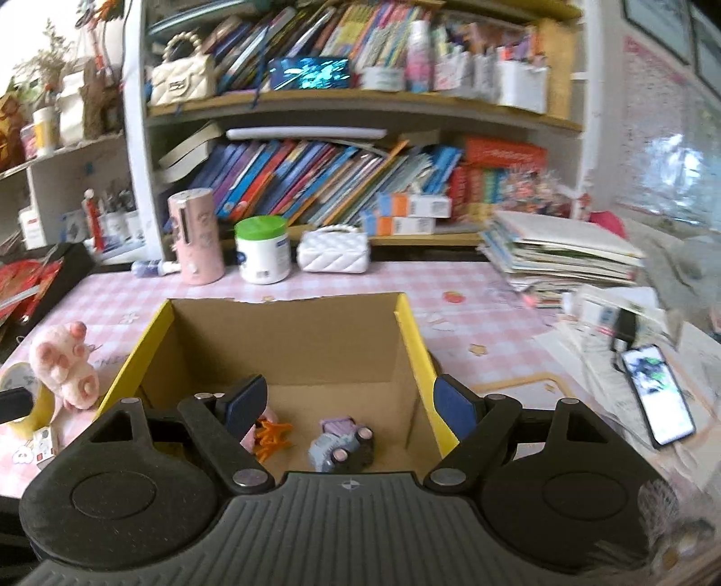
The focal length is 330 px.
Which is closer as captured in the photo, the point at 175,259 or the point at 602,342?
the point at 602,342

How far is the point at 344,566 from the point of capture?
0.122 ft

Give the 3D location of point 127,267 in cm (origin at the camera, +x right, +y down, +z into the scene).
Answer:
(-52.3, -7.6, 67.6)

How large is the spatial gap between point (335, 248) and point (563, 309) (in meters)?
0.423

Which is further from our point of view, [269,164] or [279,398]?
[269,164]

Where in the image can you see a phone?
(656, 395)

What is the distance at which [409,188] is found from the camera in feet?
2.269

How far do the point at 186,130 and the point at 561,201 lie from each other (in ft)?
2.902

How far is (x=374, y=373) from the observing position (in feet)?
1.226

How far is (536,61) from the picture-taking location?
476mm

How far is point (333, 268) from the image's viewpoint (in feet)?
1.975

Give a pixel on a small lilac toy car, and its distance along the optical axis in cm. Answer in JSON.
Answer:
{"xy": [343, 444], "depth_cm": 26.2}

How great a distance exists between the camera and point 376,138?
2.079 ft

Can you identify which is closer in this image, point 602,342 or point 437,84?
point 602,342

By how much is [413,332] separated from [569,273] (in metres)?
0.395

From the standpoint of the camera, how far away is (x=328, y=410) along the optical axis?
348mm

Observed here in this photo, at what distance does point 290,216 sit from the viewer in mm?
703

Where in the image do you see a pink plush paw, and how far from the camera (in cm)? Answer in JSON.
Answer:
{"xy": [63, 365], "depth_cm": 27.8}

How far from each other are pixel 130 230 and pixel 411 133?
76.9 centimetres

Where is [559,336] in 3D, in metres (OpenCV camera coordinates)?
(0.330, 0.058, 0.449)

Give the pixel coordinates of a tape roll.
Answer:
(43, 409)
